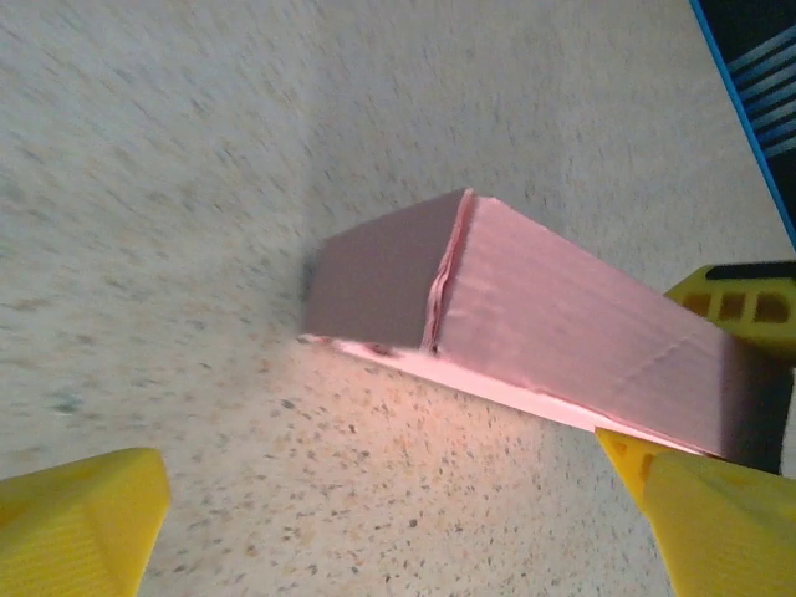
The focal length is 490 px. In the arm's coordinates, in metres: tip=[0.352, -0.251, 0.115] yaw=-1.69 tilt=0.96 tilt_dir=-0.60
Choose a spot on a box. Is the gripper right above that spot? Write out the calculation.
Box: pixel (547, 323)
Where the gripper would land: (251, 471)
Offset right in the image ≈ 0.038 m
Offset up in the image ≈ 0.035 m
Image right, in the arm's axes = (cos(yaw), sin(yaw)) = (cos(-1.69), sin(-1.69)) = (-0.119, -0.993)
Image up, in the arm's axes = (-sin(yaw), cos(yaw)) = (0.993, -0.119)
Move = offset right * image right + offset up * image up = 0.038 * (-0.119, -0.993) + 0.035 * (0.993, -0.119) = (0.030, -0.042) m
New position = tip + move = (0.352, -0.251) + (0.030, -0.042) = (0.382, -0.293) m
Length of the move = sqrt(0.030^2 + (-0.042)^2) = 0.052 m
Lined up (within 0.02 m)? 0.052 >= 0.02, so no
